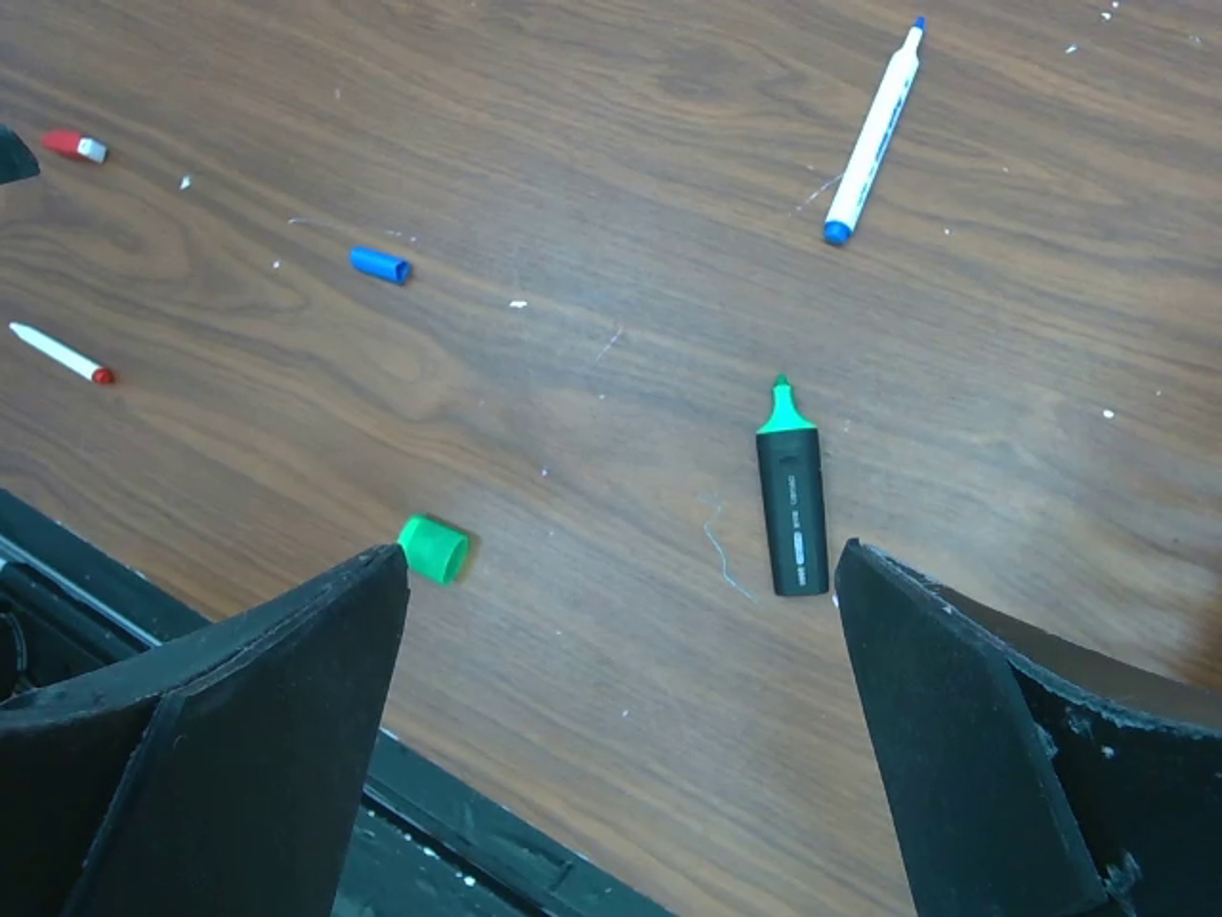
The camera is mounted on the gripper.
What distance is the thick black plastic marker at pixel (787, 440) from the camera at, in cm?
Around 33.2 centimeters
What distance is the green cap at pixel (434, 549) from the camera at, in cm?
Around 36.9 centimeters
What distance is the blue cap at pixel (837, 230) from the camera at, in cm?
Around 34.5 centimeters
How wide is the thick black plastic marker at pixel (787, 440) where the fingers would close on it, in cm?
Around 2.6 centimeters
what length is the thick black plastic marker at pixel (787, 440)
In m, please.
Around 0.098 meters
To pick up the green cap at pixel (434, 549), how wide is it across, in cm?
Around 3.4 centimeters
